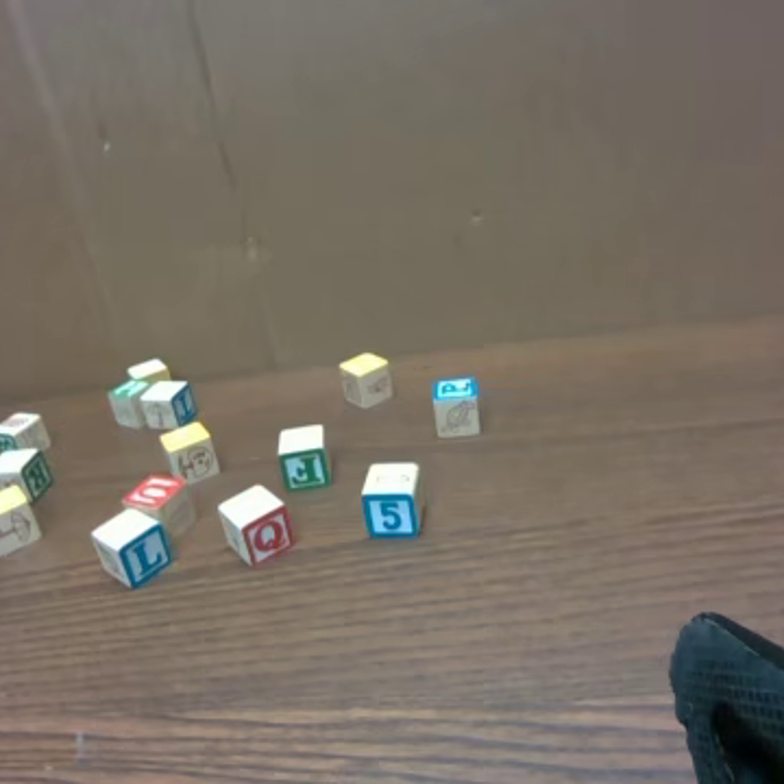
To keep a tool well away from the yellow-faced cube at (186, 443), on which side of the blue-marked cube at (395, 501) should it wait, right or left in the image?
right
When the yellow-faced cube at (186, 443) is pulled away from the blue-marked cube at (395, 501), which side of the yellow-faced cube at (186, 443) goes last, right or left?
right
